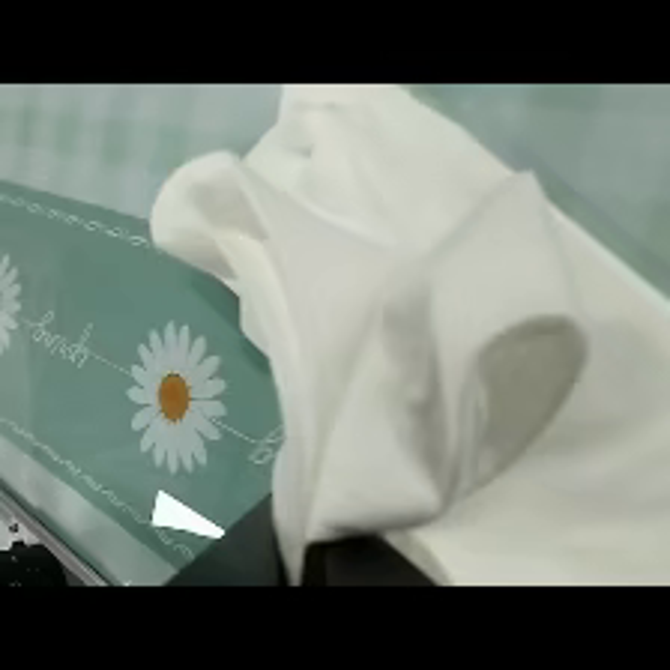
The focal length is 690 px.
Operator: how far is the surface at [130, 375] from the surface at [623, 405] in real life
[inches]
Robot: ~16.1 inches
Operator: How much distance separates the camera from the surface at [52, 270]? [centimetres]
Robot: ~68.5 centimetres
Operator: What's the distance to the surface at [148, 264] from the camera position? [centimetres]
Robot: ~59.3 centimetres
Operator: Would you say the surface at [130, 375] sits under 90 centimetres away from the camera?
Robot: yes
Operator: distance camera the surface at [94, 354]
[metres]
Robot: ~0.641 metres
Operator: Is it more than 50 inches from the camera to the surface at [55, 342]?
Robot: no
